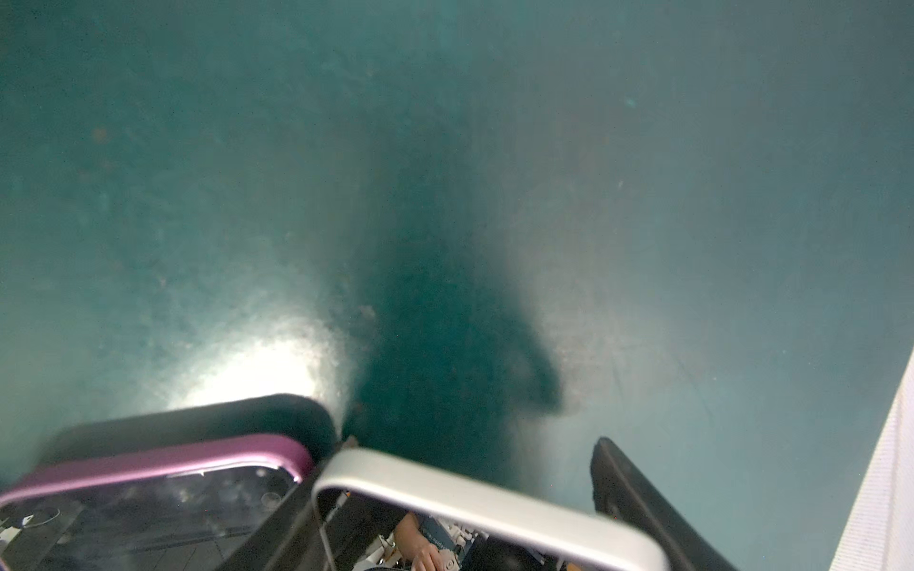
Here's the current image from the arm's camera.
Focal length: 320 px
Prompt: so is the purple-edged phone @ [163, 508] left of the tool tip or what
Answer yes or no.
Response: yes

